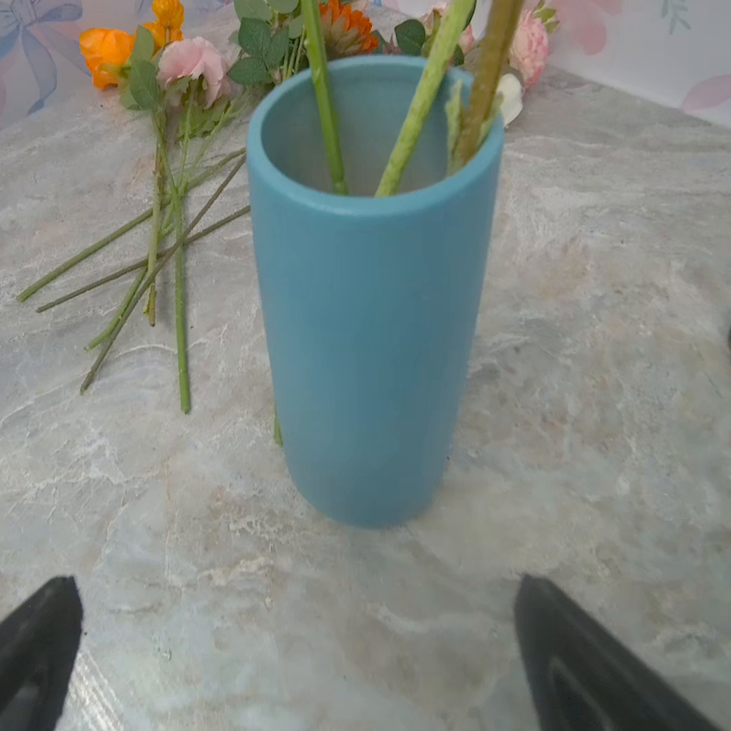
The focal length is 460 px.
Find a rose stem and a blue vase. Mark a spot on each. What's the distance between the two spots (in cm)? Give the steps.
Rose stem: pixel (427, 81), depth ≈ 13.6 cm
Blue vase: pixel (372, 267), depth ≈ 12.1 cm
Gap across the image ≈ 5.6 cm
Depth gap = 13.6 − 12.1 = 1.5 cm
Straight-line distance = √(gap across the image² + depth gap²) = √(5.6² + 1.5²) = 5.8 cm
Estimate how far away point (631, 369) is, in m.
0.313
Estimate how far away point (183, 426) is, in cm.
32.4
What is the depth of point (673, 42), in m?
0.446
